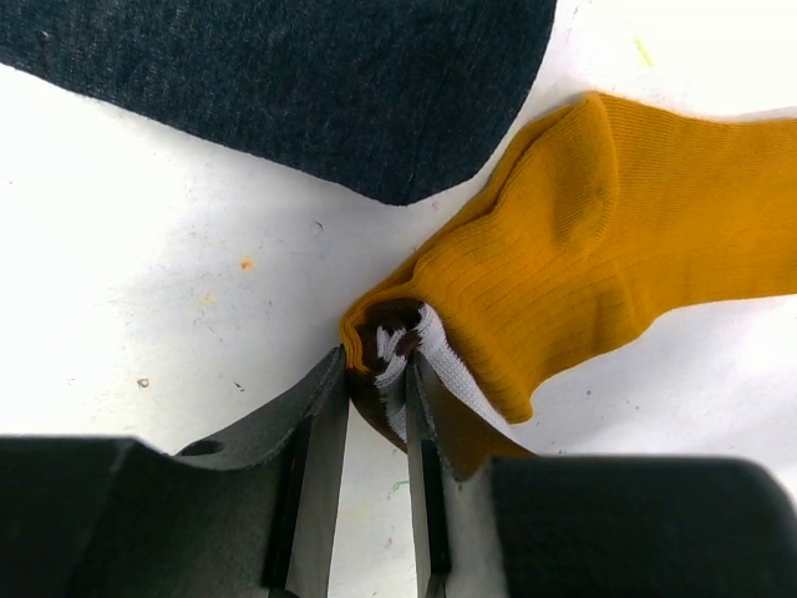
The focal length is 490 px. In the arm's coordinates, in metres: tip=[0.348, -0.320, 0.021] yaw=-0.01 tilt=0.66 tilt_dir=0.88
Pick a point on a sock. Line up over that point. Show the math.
Sock: at (624, 212)
Spot straight below the gripper: (377, 360)
Offset right in the image ≈ 0.097 m
Offset up in the image ≈ 0.038 m
Image right, in the arm's axes = (cos(yaw), sin(yaw)) = (cos(-0.01), sin(-0.01)) = (1.000, -0.010)
Image up, in the arm's axes = (-sin(yaw), cos(yaw)) = (0.010, 1.000)
Move = offset right × image right + offset up × image up = 0.097 × (1.000, -0.010) + 0.038 × (0.010, 1.000) = (0.097, 0.037) m
New position = tip + move = (0.348, -0.320) + (0.097, 0.037) = (0.445, -0.283) m
Length of the move = √(0.097² + 0.037²) = 0.104 m
Already lined up (within 0.02 m)? 0.104 ≥ 0.02, so no
